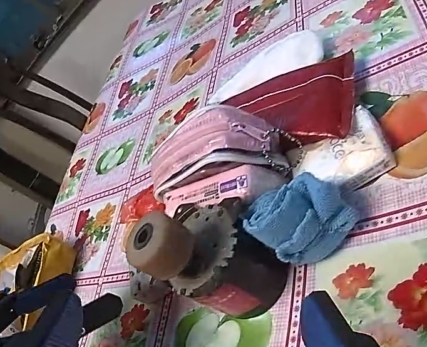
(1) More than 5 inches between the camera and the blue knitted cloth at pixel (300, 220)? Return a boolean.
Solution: true
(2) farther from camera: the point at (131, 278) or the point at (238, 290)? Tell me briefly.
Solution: It would be the point at (131, 278).
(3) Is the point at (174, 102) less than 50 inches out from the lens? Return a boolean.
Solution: true
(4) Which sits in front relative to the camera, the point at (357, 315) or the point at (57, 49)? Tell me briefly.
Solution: The point at (357, 315) sits closer.
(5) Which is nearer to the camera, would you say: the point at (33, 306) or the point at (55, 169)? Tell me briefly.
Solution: The point at (33, 306), I think.
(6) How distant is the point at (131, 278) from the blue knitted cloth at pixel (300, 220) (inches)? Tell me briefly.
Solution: roughly 7.9 inches
